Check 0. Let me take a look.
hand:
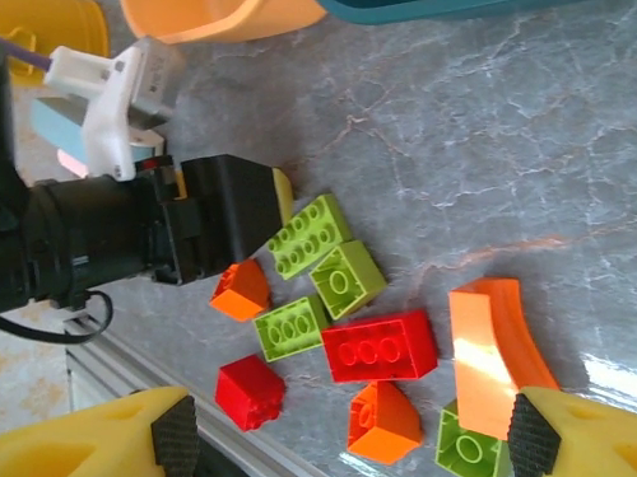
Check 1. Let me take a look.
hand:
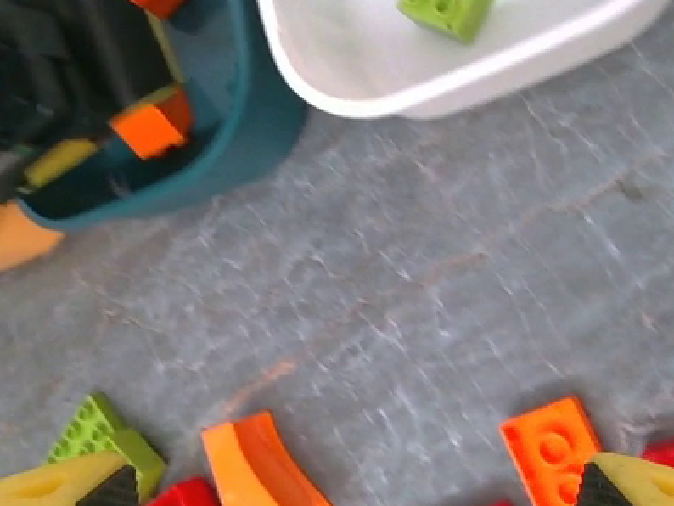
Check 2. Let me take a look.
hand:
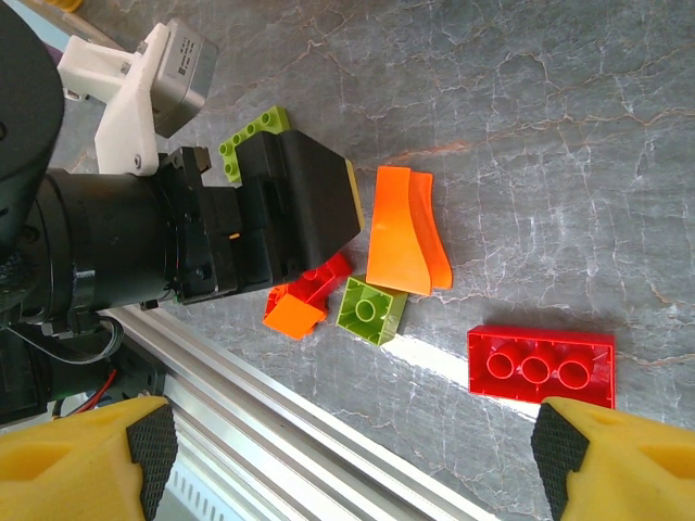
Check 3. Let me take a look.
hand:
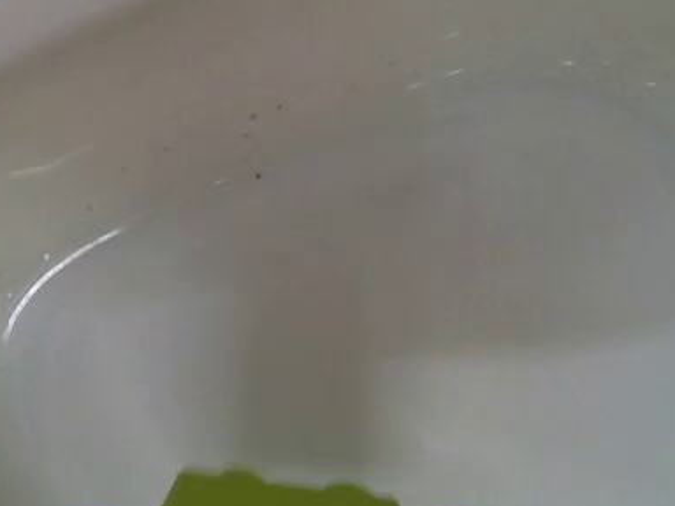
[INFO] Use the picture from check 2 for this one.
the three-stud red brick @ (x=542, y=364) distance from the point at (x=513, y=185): 90 millimeters.
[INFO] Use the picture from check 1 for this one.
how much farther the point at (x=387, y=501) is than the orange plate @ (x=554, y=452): 47 millimeters.
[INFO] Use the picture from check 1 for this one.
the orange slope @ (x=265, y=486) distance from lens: 301 millimeters.
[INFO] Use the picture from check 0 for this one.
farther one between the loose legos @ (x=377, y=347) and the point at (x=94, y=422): The loose legos @ (x=377, y=347).
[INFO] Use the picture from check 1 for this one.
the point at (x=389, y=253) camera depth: 304 millimeters.
